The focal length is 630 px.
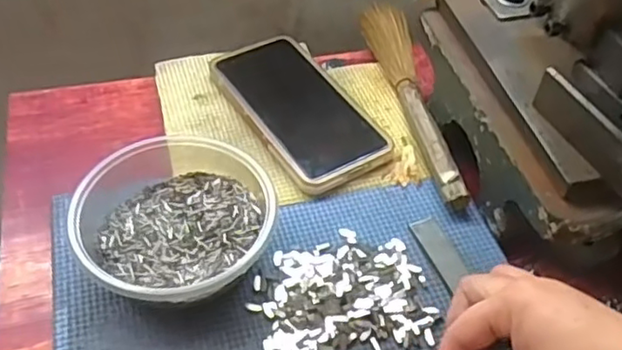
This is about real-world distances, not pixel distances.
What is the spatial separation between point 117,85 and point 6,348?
0.233 m

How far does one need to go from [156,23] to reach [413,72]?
321mm

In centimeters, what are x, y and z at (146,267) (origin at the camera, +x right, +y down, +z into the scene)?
(-9.3, 5.3, 35.9)

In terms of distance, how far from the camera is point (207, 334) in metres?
0.360

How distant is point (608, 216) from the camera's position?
34.9 centimetres

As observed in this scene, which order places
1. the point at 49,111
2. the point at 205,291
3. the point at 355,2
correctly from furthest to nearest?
the point at 355,2, the point at 49,111, the point at 205,291

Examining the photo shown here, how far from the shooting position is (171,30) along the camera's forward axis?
697mm

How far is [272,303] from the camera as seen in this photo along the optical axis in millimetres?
370

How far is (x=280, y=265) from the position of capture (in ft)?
1.277

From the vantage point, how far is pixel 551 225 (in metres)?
0.348

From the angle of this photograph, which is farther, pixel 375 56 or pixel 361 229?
pixel 375 56

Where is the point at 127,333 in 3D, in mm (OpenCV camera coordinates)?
(-104, 90, 359)

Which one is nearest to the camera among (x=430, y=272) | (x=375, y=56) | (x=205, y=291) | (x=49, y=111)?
(x=205, y=291)

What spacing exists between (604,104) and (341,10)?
1.253 feet

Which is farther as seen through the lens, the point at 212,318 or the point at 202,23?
the point at 202,23

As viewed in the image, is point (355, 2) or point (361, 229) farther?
point (355, 2)

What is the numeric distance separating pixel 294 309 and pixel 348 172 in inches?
4.45

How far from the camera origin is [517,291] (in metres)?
0.301

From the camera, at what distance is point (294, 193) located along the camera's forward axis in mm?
434

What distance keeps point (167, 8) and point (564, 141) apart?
0.469 metres

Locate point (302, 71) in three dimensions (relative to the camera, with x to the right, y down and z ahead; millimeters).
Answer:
(-7, -83, 508)

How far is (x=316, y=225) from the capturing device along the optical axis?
0.414 metres

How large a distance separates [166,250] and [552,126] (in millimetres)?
238
